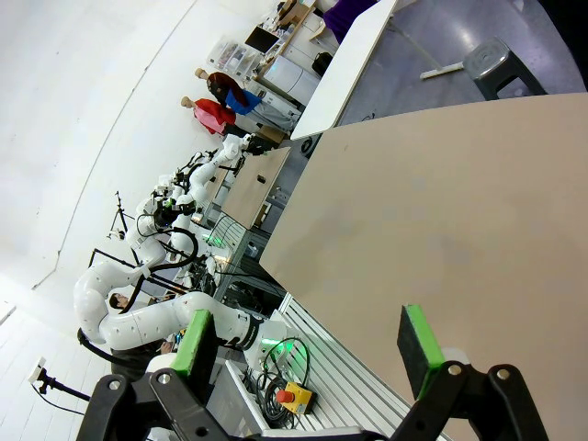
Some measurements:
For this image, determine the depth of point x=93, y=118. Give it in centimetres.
About 392.3 cm from the camera.
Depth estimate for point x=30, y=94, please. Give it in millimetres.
Maybe 3390 mm.
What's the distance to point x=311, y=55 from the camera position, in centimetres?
415.6 cm or so.
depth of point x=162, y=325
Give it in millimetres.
906 mm or so.
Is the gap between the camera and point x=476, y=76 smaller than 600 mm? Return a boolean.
False
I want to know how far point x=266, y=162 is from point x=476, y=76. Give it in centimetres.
They're about 143.6 cm apart.
